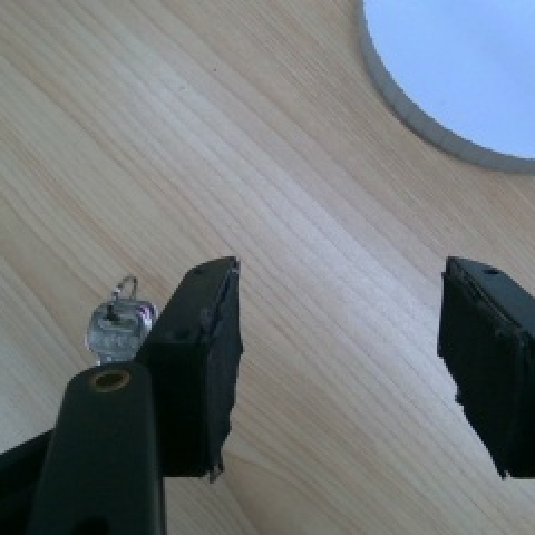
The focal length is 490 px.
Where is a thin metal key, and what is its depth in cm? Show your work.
Position in the image: (125, 315)
Edge pixels: (96, 353), (142, 301)
Span in the image = √((142 - 96)² + (353 - 301)²) = 69 px
True span ≈ 2.8 cm
Depth = focal length · true span / span in the image = 490 · 2.8 / 69 = 19.9 cm
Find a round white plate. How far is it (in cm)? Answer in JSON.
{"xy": [531, 83], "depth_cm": 23.2}
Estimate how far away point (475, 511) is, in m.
0.205
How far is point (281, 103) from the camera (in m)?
0.237
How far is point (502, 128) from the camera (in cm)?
22.5
